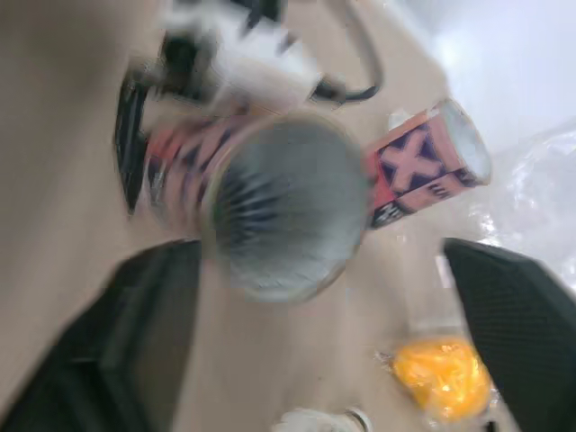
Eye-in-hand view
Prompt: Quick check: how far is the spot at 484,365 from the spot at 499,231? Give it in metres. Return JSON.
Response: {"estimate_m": 0.365}

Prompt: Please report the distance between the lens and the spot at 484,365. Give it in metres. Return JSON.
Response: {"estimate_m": 0.083}

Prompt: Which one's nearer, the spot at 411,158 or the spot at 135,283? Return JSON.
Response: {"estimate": "spot at 135,283"}

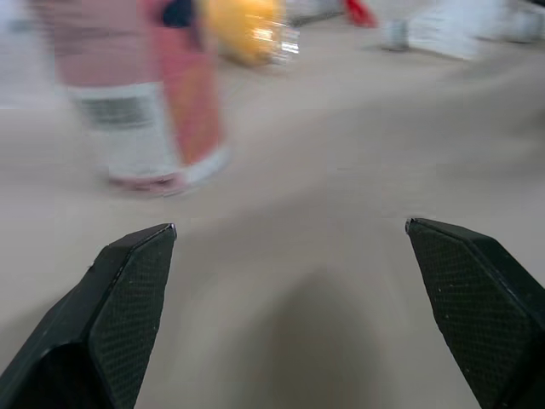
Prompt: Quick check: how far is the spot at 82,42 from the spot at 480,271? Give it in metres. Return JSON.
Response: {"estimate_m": 0.146}

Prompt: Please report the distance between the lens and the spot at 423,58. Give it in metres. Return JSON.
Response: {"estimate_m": 0.330}

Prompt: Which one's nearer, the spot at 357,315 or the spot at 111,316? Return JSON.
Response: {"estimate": "spot at 111,316"}

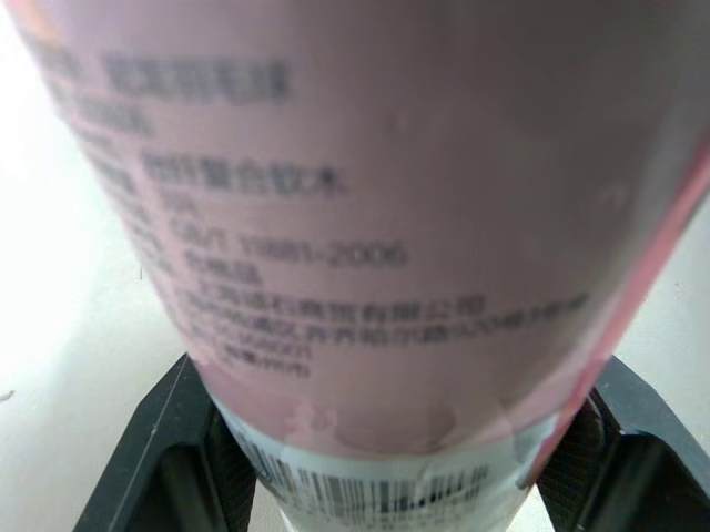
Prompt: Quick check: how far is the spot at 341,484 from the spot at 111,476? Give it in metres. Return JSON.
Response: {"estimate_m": 0.031}

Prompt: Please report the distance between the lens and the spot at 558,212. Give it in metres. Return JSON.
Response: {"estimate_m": 0.042}

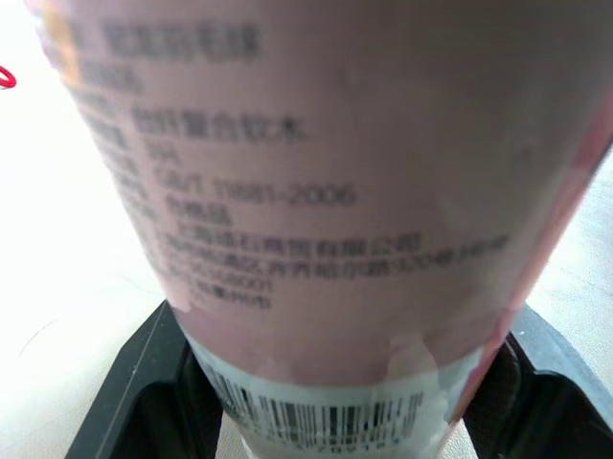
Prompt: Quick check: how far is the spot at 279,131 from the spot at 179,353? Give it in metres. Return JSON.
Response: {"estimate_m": 0.045}

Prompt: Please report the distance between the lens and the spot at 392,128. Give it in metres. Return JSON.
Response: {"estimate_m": 0.035}

